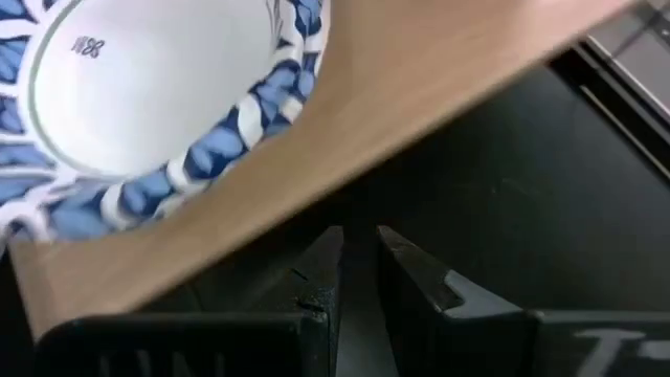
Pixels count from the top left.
hand-frame displacement to the patterned dish at (66, 200) (inches; count right and down and forward as positive):
(-4.1, -0.4, 0.5)
the bowl at (152, 85) L/R of the jaws:
left
the bowl at (152, 85) forward separation from the jaw tips along the gripper's pointing direction (inches):
3.4
Aim at the bowl at (152, 85) image vertical direction:
up
